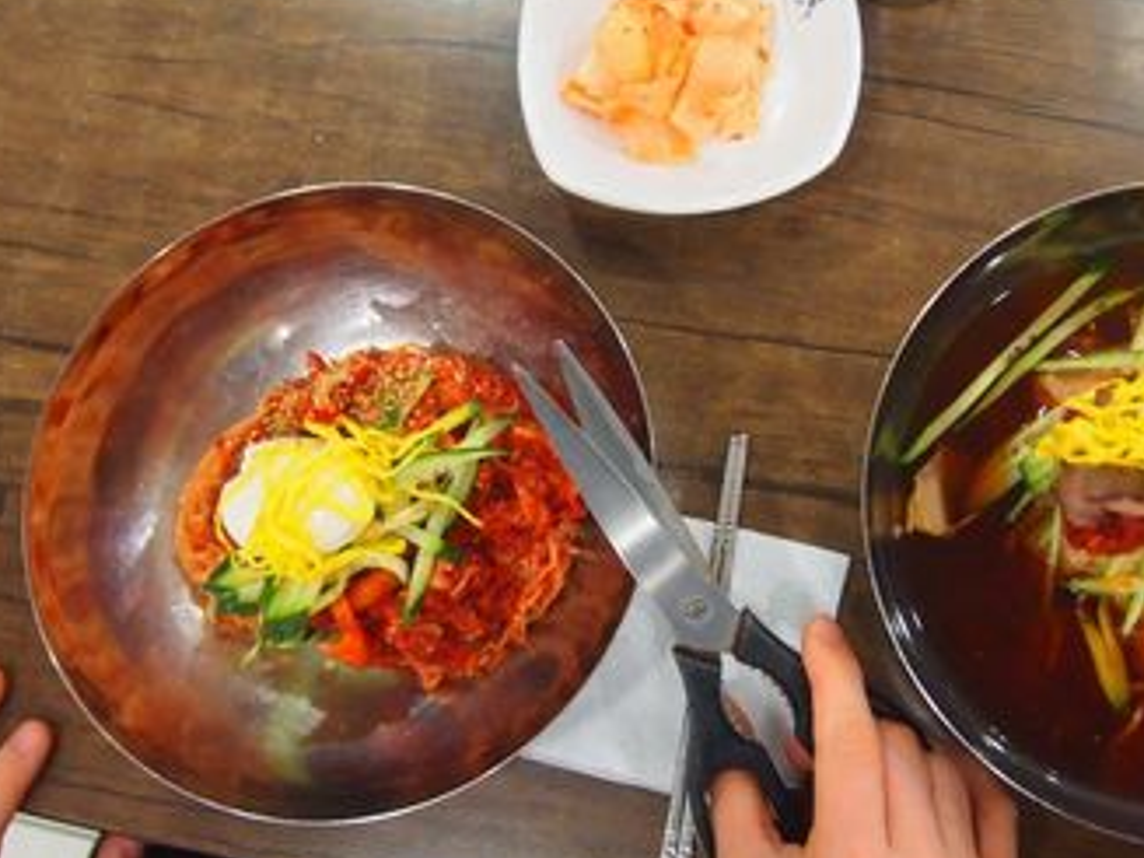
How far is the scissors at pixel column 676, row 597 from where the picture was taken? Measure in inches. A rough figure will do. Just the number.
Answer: 22
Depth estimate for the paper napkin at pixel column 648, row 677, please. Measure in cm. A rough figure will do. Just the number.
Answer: 61
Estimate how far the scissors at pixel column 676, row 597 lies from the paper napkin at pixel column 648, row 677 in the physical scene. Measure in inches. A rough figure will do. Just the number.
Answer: 3
